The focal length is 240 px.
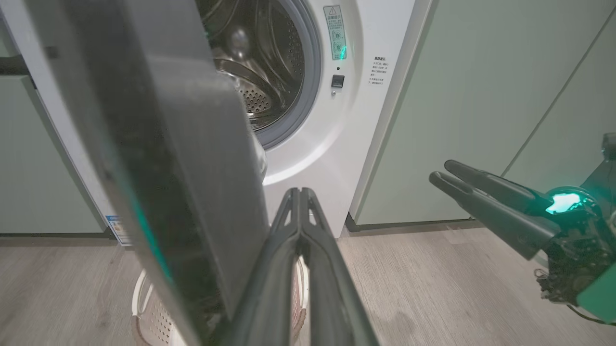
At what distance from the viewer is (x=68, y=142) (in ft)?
1.388

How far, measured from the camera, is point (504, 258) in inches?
30.34

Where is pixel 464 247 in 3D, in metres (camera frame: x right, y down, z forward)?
(0.541, 0.278, 0.799)

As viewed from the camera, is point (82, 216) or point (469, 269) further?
point (469, 269)

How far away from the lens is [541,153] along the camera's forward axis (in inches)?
25.19

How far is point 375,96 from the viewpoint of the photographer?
1.480 ft

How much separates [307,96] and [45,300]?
772 mm

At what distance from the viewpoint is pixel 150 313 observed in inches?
16.64

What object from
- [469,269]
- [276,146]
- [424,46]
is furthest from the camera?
[469,269]

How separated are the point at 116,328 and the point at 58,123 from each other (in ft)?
1.448

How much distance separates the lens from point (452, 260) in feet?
2.441

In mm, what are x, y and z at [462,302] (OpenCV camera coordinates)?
(429, 376, 632)

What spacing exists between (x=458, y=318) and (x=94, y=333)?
2.816 ft

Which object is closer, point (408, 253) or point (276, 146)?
point (276, 146)

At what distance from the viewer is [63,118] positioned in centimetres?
39.6

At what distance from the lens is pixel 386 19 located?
0.373 m

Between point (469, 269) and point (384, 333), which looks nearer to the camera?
point (384, 333)

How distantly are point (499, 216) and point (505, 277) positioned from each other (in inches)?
31.62

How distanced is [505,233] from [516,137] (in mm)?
608

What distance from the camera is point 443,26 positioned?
15.60 inches

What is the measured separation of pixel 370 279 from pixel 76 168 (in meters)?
0.741

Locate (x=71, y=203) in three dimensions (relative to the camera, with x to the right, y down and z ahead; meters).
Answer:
(-0.527, 0.085, 0.512)

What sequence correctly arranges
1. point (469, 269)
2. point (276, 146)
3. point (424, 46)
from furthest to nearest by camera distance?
1. point (469, 269)
2. point (276, 146)
3. point (424, 46)
